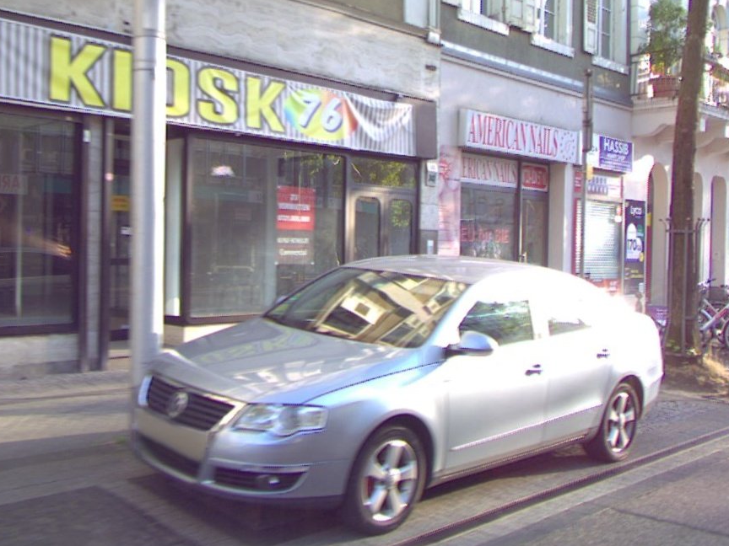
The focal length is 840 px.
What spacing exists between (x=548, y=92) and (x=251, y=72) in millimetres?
7754

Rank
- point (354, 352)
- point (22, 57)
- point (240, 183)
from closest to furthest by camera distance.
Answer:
point (354, 352) → point (22, 57) → point (240, 183)

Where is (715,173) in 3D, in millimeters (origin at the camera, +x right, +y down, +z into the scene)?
(8439, -2358, 22271)

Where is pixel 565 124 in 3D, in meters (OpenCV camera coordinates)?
(3.61, -2.66, 16.22)

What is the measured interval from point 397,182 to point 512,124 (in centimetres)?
283

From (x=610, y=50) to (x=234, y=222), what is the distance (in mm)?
10018

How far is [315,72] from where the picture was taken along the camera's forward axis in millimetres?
10842

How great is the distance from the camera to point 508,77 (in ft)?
49.6

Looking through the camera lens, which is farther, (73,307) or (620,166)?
(620,166)

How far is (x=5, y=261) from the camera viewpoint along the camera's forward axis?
14124mm

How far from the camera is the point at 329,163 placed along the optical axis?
14.2 metres

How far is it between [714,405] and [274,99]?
5751 mm

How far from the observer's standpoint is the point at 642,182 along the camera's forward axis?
19221 millimetres

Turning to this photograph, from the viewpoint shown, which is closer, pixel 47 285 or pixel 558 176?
pixel 47 285

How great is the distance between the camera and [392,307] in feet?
20.1

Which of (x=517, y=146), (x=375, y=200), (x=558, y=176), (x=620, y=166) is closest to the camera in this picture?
(x=375, y=200)

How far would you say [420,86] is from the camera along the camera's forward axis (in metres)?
12.9

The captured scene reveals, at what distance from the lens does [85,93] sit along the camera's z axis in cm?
833

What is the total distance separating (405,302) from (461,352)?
1672 mm

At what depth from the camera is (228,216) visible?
512 inches

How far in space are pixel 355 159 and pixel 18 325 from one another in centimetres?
702

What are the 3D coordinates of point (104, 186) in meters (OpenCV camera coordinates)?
(-4.81, -1.54, 14.95)

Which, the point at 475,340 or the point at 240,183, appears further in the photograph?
the point at 240,183
